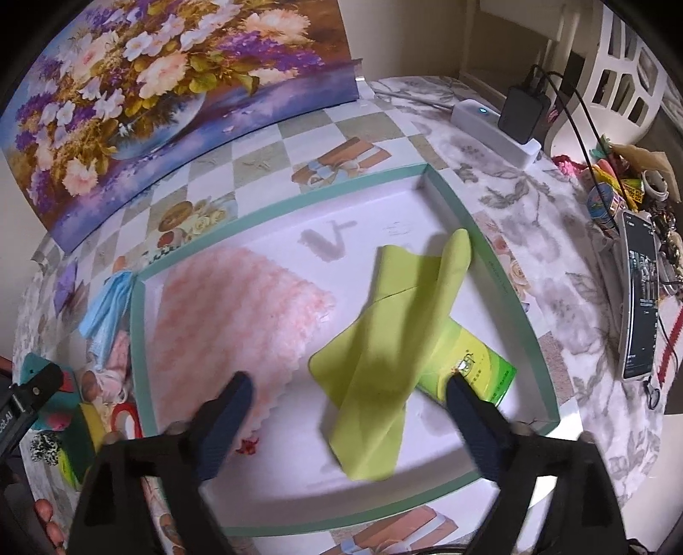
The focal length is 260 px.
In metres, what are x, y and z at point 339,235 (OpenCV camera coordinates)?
(-0.006, -0.053, 0.211)

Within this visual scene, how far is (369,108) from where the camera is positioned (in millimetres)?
277

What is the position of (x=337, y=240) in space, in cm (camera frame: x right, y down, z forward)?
(-0.7, -4.9, 21.0)

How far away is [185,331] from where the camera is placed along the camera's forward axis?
0.538 ft

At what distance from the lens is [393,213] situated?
21.4cm

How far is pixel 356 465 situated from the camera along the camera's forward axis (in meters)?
0.14

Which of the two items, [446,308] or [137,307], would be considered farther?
[137,307]

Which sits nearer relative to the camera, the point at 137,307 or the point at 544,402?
the point at 544,402

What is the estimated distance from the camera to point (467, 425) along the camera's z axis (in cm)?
8.2

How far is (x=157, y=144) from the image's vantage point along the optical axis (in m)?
0.24

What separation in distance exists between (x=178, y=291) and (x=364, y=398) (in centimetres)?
15.8

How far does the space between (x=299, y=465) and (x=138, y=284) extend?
0.696 feet

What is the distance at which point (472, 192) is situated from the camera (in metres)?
0.22

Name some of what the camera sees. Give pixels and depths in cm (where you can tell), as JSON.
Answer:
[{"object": "yellow-green cloth", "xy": [396, 341], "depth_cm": 16.3}, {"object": "pink fluffy cloth", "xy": [230, 316], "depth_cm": 17.3}, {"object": "green packet", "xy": [482, 376], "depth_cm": 14.1}, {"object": "phone", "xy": [640, 299]}]

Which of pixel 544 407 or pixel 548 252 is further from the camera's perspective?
pixel 548 252

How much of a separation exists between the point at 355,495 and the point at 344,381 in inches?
3.28

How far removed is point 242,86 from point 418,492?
17.68 inches

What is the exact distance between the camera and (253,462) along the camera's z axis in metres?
0.16
